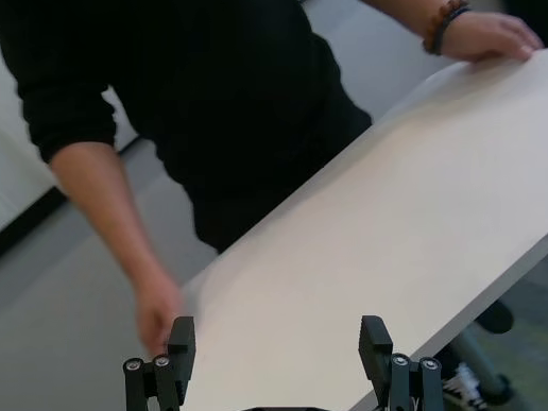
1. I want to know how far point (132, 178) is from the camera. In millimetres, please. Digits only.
1246
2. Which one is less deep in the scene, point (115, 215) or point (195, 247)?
point (115, 215)
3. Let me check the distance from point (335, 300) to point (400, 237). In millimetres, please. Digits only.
90
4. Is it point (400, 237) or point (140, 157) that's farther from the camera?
point (140, 157)
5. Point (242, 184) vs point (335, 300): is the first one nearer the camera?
No
